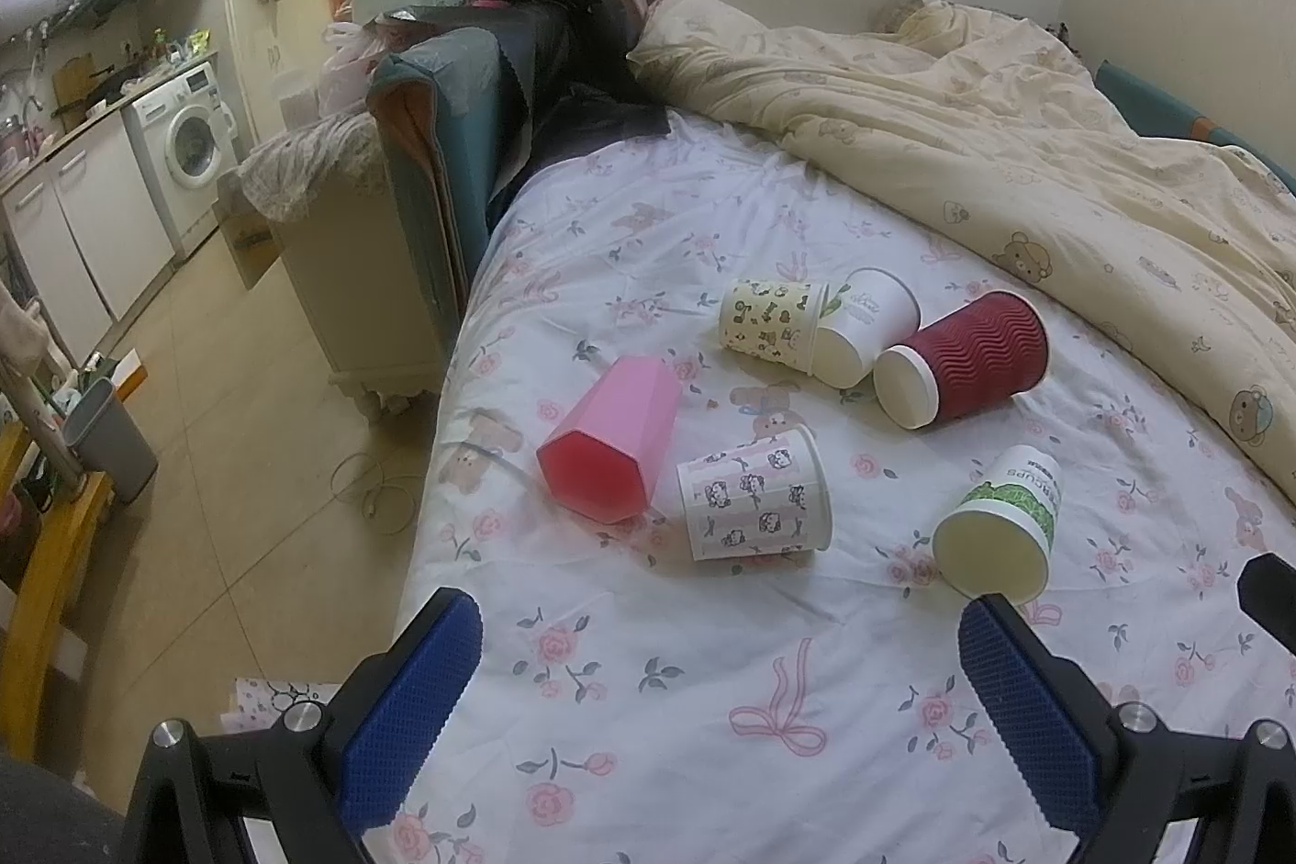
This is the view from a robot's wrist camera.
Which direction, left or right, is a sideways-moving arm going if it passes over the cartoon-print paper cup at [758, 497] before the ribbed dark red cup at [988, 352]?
Right.
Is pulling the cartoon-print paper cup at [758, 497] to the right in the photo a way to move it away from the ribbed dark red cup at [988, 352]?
No.
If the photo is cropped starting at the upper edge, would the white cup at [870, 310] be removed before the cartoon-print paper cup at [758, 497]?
Yes.
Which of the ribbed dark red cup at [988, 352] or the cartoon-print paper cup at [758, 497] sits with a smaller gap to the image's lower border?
The cartoon-print paper cup.
